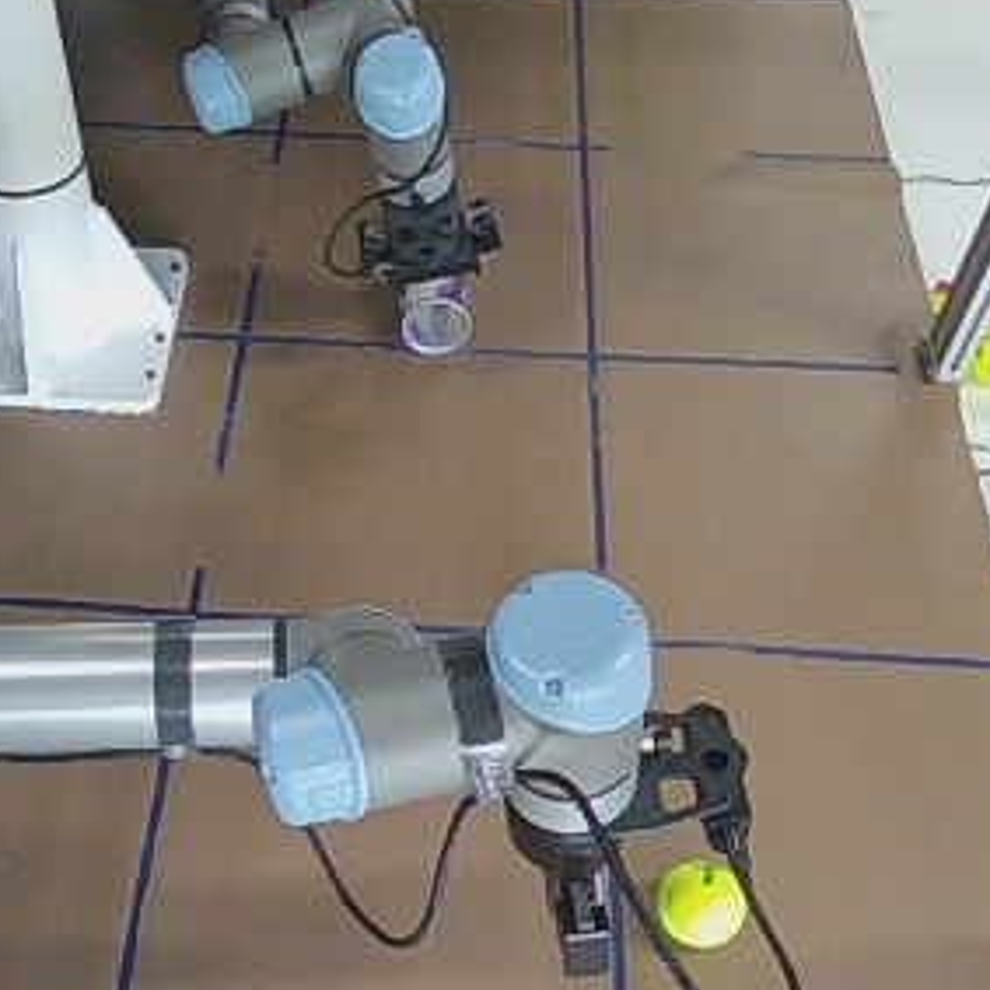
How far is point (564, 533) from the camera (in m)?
1.308
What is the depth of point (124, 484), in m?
1.350
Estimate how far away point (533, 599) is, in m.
0.605
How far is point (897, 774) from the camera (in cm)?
115.3
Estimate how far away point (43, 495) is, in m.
1.340
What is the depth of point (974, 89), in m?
1.954
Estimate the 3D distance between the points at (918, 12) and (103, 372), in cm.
153.6
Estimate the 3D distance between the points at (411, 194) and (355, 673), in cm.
76.9
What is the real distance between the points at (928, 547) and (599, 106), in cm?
81.6
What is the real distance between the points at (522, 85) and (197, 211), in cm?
51.1
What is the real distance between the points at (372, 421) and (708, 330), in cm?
41.9
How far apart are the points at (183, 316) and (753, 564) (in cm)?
69.6
